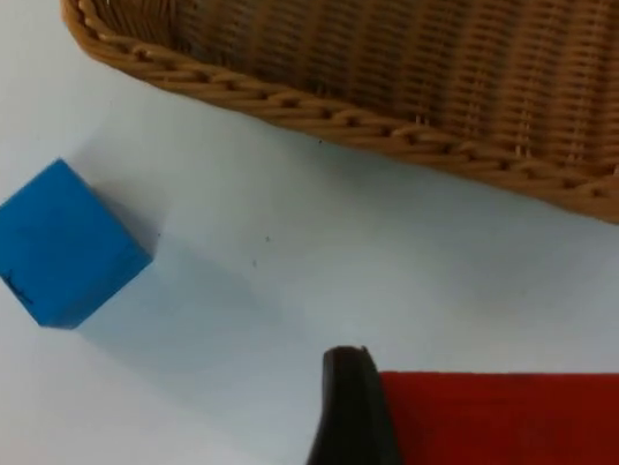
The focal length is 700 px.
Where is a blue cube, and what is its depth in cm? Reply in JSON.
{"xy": [61, 252], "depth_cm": 28.2}
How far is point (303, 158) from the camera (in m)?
0.340
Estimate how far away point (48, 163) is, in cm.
34.0
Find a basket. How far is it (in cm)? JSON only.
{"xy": [446, 40], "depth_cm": 33.7}
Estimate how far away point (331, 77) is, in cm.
33.5
